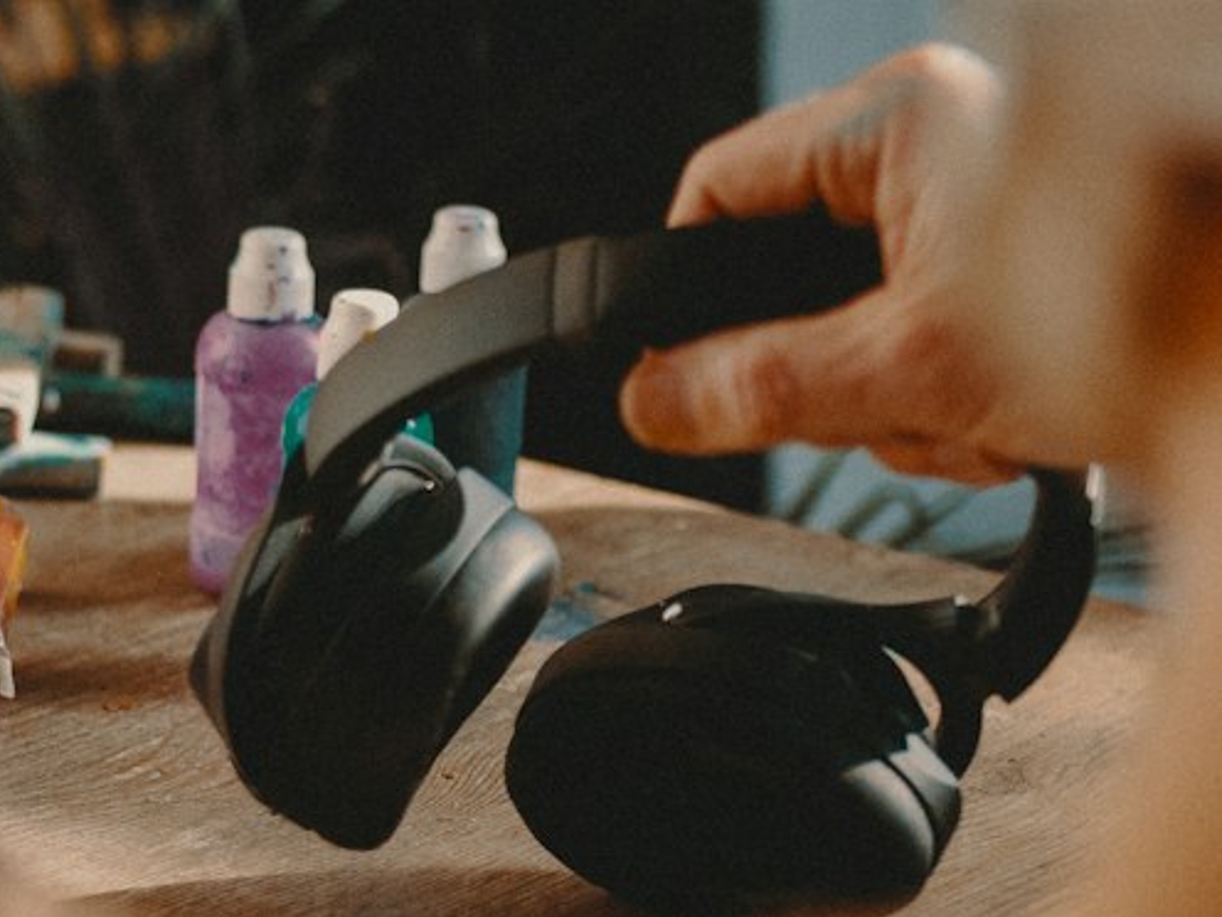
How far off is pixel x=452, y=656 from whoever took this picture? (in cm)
92.7 cm
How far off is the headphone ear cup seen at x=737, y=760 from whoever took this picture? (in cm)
92.5 cm
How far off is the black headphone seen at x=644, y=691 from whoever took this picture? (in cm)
93.2 cm
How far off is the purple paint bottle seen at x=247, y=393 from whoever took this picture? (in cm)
110.8 cm
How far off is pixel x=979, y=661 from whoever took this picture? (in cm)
96.6 cm
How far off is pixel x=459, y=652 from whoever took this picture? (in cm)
92.7 cm
